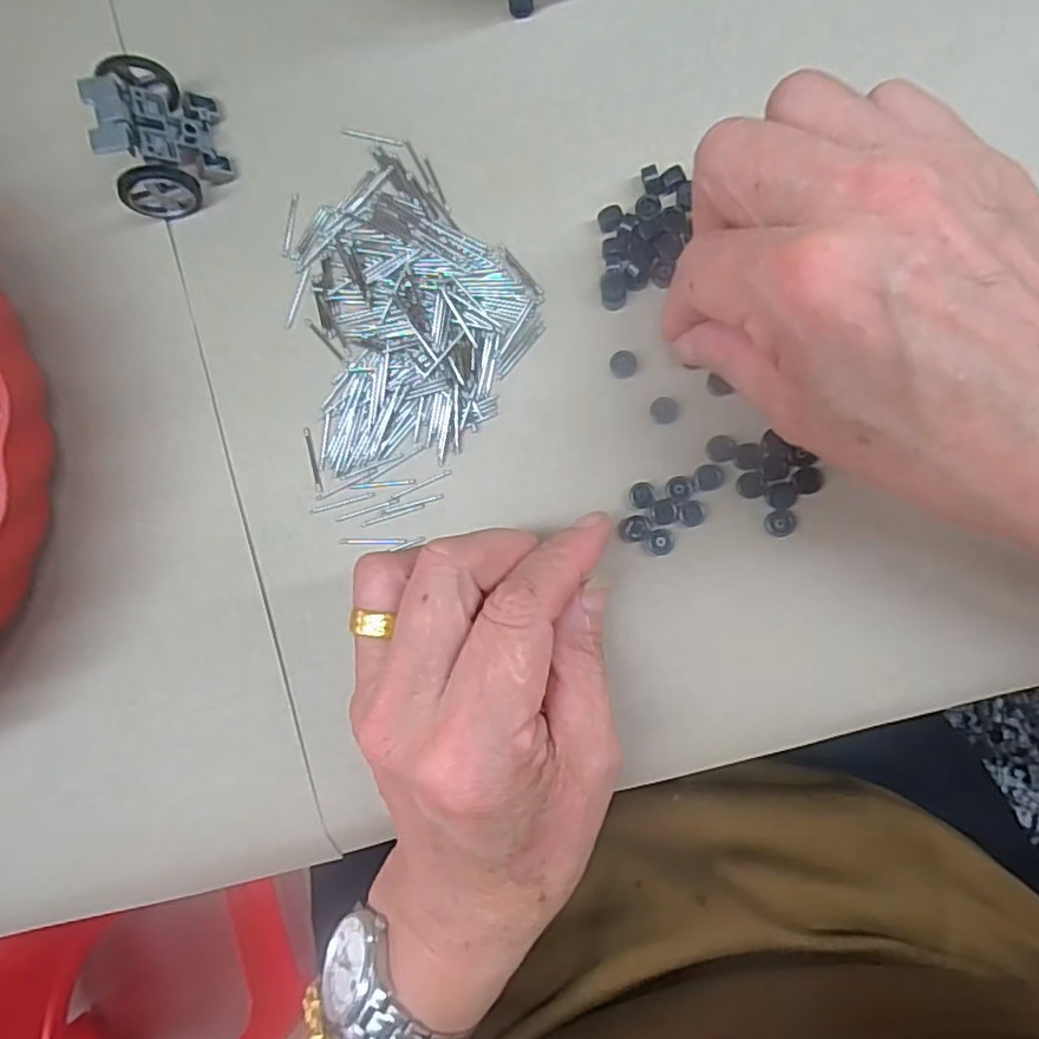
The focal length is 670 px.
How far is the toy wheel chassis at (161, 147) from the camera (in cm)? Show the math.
Edge pixels: (136, 55), (175, 220)
Physical span ~ 6.3 cm
Span in the image = sqrt((175 - 136)**2 + (220 - 55)**2) = 170 px
Depth = focal length * physical span / span in the image = 670 * 6.3 / 170 = 24.8 cm
